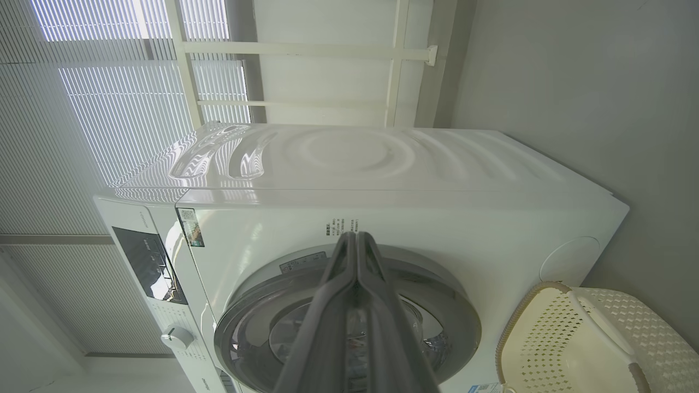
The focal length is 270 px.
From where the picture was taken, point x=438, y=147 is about 621 millimeters away.
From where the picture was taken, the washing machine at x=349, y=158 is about 544 millimeters away.
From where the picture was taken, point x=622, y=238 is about 433 millimeters away.
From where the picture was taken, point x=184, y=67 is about 1075 millimeters away.
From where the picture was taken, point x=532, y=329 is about 502 millimeters away.
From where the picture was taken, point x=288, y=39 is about 1097 millimeters away.
